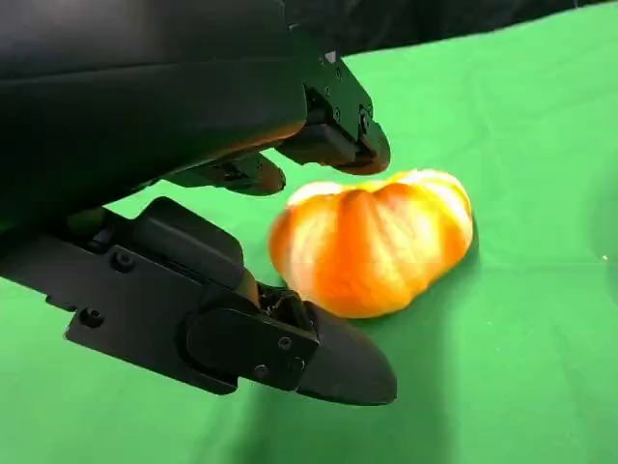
Input: depth check: the spot at [552, 90] vs the spot at [285, 439], which is farther
Output: the spot at [552, 90]
Input: Distance of the spot at [328, 426] from the lens? Give it in m.
Output: 0.157m
Input: what is distance of the spot at [535, 168] to the camera
Give it in m.
Output: 0.233m
Input: Depth reading at the spot at [430, 352]? Give it in m.
Output: 0.167m
